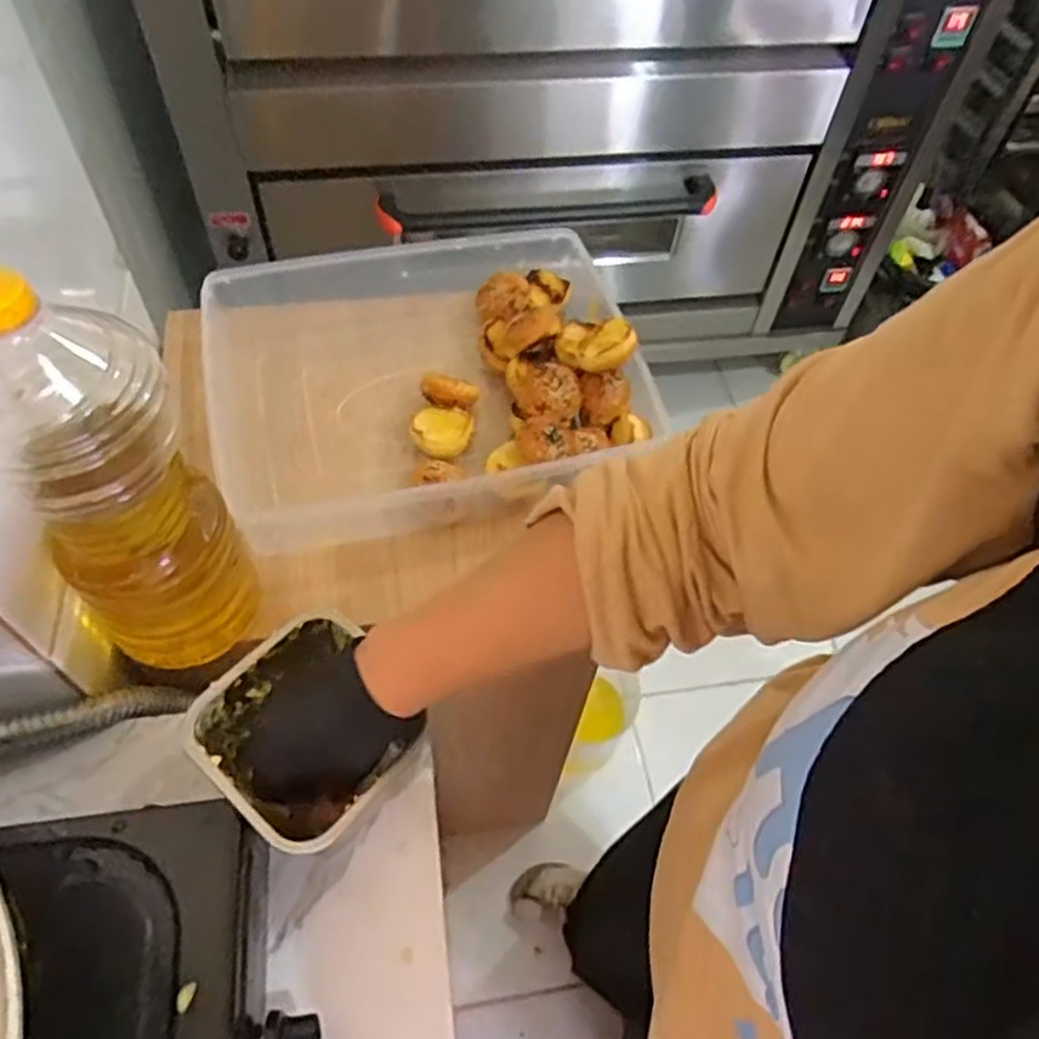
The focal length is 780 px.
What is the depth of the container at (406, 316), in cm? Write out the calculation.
Endpoints: (201, 313), (617, 313)
Actual size ≈ 37.4 cm
Size in the image = 617 − 201 = 416 px
Depth = focal length × actual size / size in the image = 780 × 37.4 / 416 = 70.1 cm
